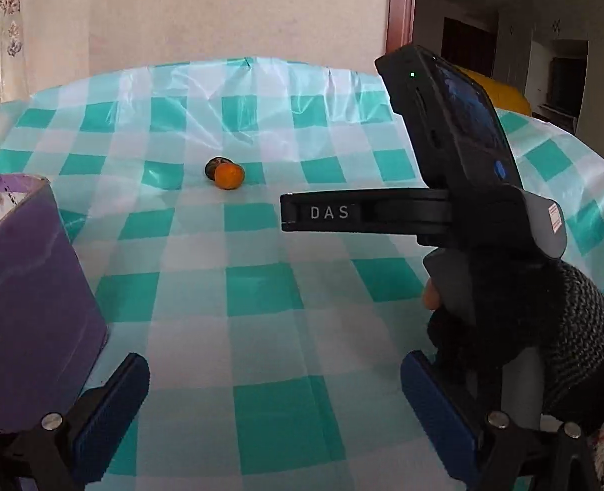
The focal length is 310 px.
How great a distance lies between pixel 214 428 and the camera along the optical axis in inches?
5.56

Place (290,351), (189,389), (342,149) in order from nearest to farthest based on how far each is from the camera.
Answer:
1. (189,389)
2. (290,351)
3. (342,149)

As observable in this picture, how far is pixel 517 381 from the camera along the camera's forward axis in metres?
0.108

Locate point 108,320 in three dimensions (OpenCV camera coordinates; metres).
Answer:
(-0.142, 0.054, 0.191)

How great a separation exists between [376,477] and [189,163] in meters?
0.422

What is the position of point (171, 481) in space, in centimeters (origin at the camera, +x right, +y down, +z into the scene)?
(-6.4, 11.8, 11.1)

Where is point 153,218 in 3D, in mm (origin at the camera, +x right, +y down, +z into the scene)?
(-162, -31, 311)

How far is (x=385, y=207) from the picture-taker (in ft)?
0.430

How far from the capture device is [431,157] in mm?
124

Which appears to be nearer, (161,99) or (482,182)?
(482,182)

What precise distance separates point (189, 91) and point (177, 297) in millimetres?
336

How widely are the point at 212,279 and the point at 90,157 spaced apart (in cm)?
26.9

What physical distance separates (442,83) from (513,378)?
0.142 m

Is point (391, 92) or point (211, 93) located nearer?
point (391, 92)

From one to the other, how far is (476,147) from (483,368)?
105 mm

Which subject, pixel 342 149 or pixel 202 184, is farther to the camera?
pixel 342 149

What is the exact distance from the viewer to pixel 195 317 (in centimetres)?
20.7

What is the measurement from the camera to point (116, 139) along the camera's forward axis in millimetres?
371

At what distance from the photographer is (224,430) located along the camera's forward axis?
14.1cm

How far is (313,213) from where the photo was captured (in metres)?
0.155

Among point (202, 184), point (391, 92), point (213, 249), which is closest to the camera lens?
point (391, 92)

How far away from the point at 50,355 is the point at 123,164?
304 millimetres

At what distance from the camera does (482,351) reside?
0.126m
